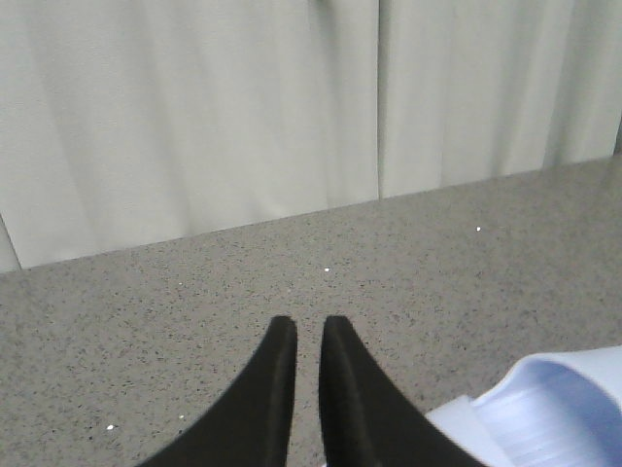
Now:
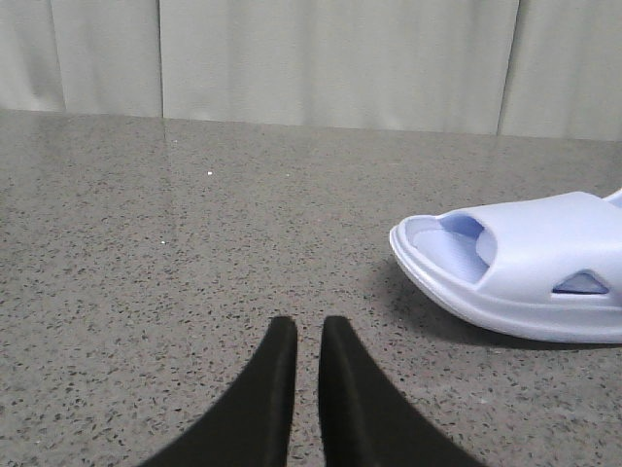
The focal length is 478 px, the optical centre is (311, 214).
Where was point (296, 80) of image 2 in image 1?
[165, 194]
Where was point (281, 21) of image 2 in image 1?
[131, 144]
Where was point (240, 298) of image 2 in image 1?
out of view
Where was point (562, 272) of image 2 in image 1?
out of view
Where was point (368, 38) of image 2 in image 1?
[233, 139]
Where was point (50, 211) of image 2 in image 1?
out of view
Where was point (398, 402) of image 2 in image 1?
on the gripper
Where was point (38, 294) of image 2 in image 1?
out of view
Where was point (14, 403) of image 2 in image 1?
out of view
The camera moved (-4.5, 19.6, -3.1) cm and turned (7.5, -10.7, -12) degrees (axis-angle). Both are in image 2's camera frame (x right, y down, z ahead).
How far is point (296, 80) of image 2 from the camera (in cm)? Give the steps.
Match in image 1: (165, 194)
Lens distortion: small
Without the rotation = (165, 194) rotated by (-7.5, 10.7, 12) degrees = (258, 236)
Disparity in y = 236 − 80 = 156 px
Pixels from centre = 236 − 214 = 22 px
Depth = (focal length × move down − pixels from centre × move ahead) ÷ disparity = (478 × 19.6 − 22 × (-3.1)) ÷ 156 = (9368.8 − (-68.2)) ÷ 156 = 9437 ÷ 156 = 60.5 cm
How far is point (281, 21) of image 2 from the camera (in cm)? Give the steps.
Match in image 1: (131, 144)
Lens distortion: small
Without the rotation = (131, 144) rotated by (-7.5, 10.7, 12) degrees = (239, 184)
Disparity in y = 184 − 21 = 163 px
Pixels from centre = 184 − 214 = -30 px
Depth = (focal length × move down − pixels from centre × move ahead) ÷ disparity = (478 × 19.6 − (-30) × (-3.1)) ÷ 163 = (9368.8 − 93) ÷ 163 = 9275.8 ÷ 163 = 56.9 cm
